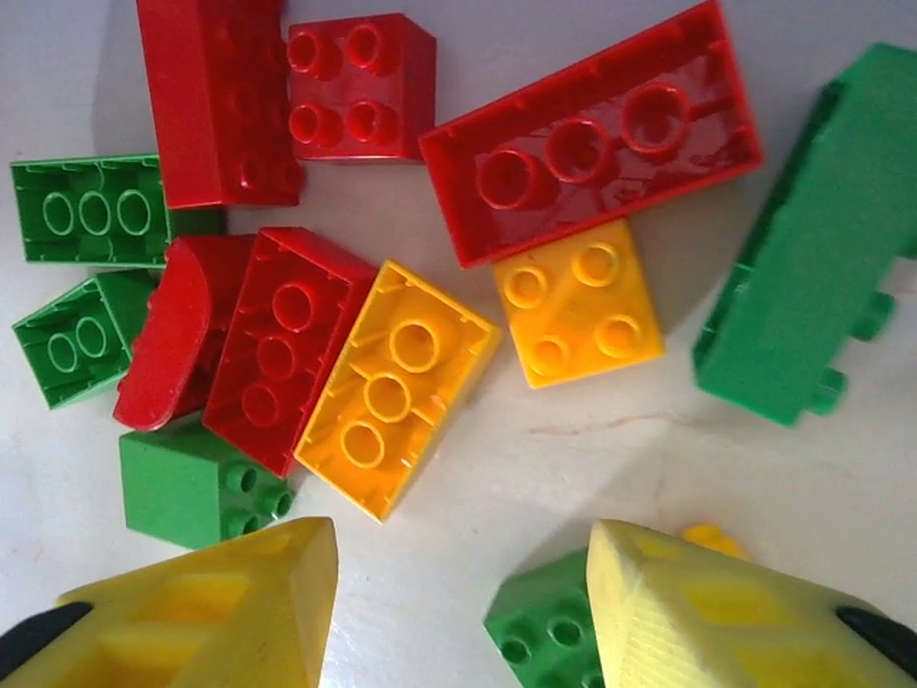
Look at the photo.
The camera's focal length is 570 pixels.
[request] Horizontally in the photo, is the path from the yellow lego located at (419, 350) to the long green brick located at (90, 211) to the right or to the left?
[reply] left
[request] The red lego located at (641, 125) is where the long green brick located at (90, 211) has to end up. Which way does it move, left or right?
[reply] right
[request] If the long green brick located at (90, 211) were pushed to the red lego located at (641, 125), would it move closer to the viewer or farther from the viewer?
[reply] closer
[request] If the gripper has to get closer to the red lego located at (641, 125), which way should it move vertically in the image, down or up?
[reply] up
